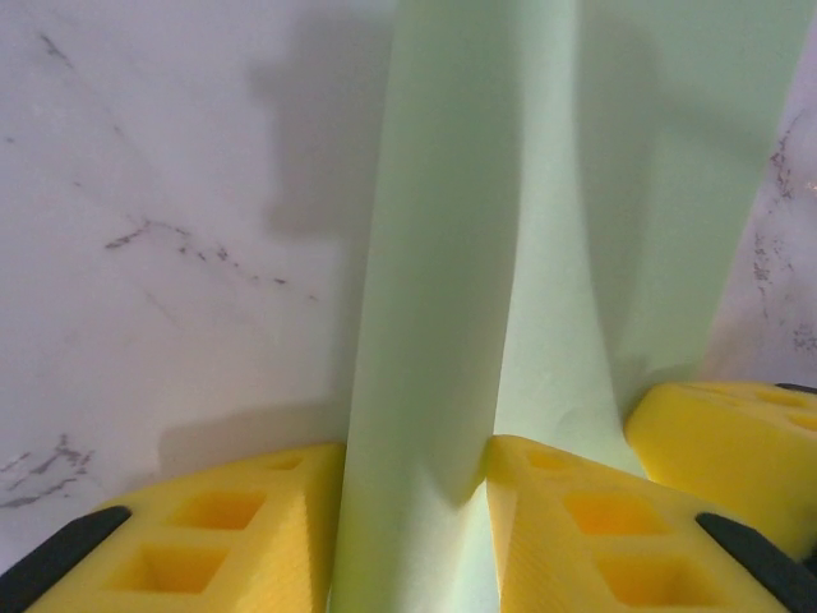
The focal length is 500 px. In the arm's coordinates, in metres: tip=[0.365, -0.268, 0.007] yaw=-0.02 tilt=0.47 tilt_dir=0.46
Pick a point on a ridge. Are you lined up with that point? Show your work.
Ridge: pixel (428, 332)
Where the gripper would land: (411, 460)
Offset right in the picture ≈ 0.002 m
Offset up in the picture ≈ 0.025 m
Picture right, in the arm's axes = (cos(yaw), sin(yaw)) = (cos(-0.02), sin(-0.02)) = (1.000, -0.020)
Picture up, in the arm's axes = (-sin(yaw), cos(yaw)) = (0.020, 1.000)
Move = offset right * picture right + offset up * picture up = 0.002 * (1.000, -0.020) + 0.025 * (0.020, 1.000) = (0.003, 0.025) m
New position = tip + move = (0.365, -0.268) + (0.003, 0.025) = (0.368, -0.243) m
Distance to move = sqrt(0.003^2 + 0.025^2) = 0.025 m
Lined up (within 0.02 m)? 0.025 >= 0.02, so no
